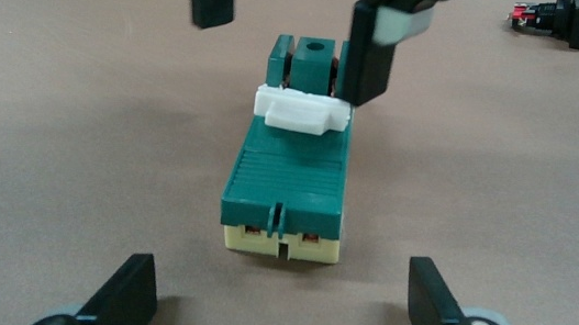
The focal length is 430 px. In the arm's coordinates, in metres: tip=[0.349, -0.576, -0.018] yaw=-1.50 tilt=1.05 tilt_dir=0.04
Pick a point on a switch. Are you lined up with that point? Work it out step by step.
Switch: at (287, 182)
Going straight down, the gripper lands at: (283, 280)
Offset right in the image ~ 0.001 m
Offset up in the image ~ 0.016 m
Image right, in the arm's axes = (cos(yaw), sin(yaw)) = (cos(-1.50), sin(-1.50)) = (0.071, -0.997)
Image up, in the arm's axes = (-sin(yaw), cos(yaw)) = (0.997, 0.071)
Move = offset right * image right + offset up * image up = 0.001 * (0.071, -0.997) + 0.016 * (0.997, 0.071) = (0.016, 0.000) m
Target = tip + move = (0.349, -0.576) + (0.016, 0.000) = (0.365, -0.576) m
Length of the move = sqrt(0.016**2 + 0.000**2) = 0.016 m
Lined up (within 0.02 m)? 0.016 < 0.02, so yes
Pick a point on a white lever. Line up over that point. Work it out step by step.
White lever: at (307, 112)
Going straight down, the gripper lands at: (283, 280)
Offset right in the image ~ 0.008 m
Offset up in the image ~ 0.037 m
Image right, in the arm's axes = (cos(yaw), sin(yaw)) = (cos(-1.50), sin(-1.50)) = (0.071, -0.997)
Image up, in the arm's axes = (-sin(yaw), cos(yaw)) = (0.997, 0.071)
Move = offset right * image right + offset up * image up = 0.008 * (0.071, -0.997) + 0.037 * (0.997, 0.071) = (0.037, -0.005) m
Target = tip + move = (0.349, -0.576) + (0.037, -0.005) = (0.386, -0.581) m
Length of the move = sqrt(0.037**2 + (-0.005)**2) = 0.037 m
Lined up already (within 0.02 m)? 0.037 >= 0.02, so no
